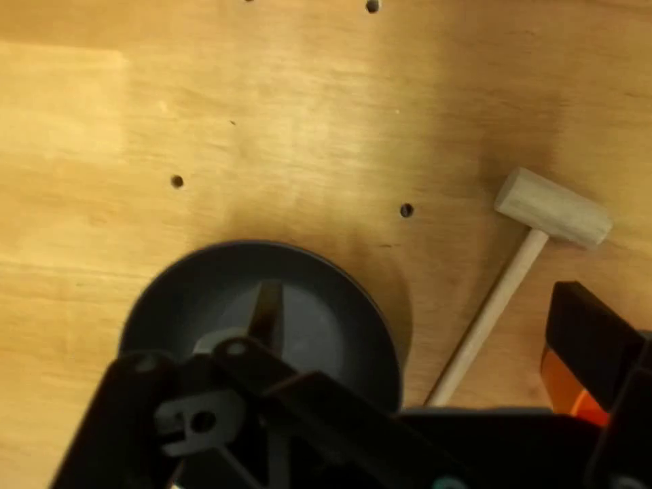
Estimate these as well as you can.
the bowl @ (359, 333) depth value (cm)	32.6
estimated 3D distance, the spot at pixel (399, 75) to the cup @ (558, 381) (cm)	21.4
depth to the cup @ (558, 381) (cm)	29.9
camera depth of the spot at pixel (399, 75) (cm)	32.5
